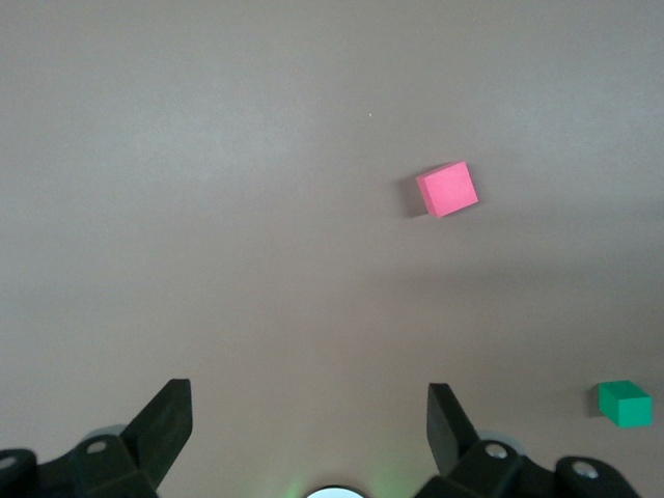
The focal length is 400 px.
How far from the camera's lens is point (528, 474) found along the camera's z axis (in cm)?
10.1

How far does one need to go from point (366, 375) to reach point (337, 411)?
8.4cm

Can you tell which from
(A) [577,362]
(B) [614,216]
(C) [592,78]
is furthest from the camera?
(A) [577,362]

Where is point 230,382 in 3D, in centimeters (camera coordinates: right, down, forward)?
(-17.7, 21.8, 67.9)

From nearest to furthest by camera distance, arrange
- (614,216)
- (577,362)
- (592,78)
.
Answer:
(592,78), (614,216), (577,362)

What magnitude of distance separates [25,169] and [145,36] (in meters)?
0.278

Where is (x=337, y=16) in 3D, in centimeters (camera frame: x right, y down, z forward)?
(0.3, -33.4, 56.2)

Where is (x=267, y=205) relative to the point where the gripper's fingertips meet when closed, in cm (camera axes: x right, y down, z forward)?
(-9.4, -13.5, 45.4)

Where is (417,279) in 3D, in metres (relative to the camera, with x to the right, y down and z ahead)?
(0.130, 0.041, 0.636)

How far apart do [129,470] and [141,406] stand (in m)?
0.699

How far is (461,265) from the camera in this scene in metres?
0.629

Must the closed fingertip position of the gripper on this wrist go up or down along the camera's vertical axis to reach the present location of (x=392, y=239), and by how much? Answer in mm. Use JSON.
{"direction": "up", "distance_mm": 84}

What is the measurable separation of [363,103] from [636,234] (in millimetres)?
464

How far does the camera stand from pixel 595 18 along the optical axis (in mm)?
555

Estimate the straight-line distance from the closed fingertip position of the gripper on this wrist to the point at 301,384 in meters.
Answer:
0.538

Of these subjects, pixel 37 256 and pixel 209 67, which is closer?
pixel 209 67

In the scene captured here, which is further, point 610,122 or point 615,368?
point 615,368

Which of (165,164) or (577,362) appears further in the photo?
(577,362)

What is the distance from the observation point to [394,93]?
1.908 ft

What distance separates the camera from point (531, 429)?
68.2cm

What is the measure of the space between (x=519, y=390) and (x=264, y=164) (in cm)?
55.6

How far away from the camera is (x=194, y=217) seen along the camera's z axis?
2.050 feet

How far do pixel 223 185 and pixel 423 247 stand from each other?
0.323 m

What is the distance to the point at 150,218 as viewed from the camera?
2.055ft

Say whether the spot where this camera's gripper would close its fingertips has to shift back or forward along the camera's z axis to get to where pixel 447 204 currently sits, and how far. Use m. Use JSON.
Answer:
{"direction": "forward", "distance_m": 0.393}

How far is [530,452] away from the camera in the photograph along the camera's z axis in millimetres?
691

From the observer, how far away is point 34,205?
0.627m
